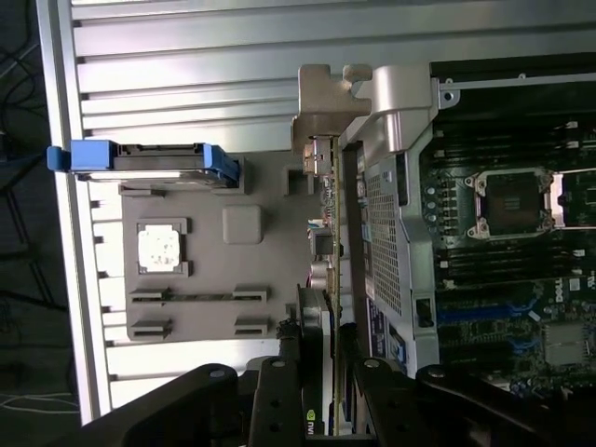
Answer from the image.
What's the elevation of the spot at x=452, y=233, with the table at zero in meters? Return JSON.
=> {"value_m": 0.019}
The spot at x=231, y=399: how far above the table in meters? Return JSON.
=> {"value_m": 0.315}
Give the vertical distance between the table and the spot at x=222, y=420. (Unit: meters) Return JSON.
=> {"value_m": 0.316}
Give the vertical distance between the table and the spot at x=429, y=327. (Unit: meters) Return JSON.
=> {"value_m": 0.167}
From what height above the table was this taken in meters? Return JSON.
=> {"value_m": 0.413}
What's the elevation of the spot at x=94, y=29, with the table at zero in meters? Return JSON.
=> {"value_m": 0.000}
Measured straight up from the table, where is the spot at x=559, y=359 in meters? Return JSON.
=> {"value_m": 0.019}
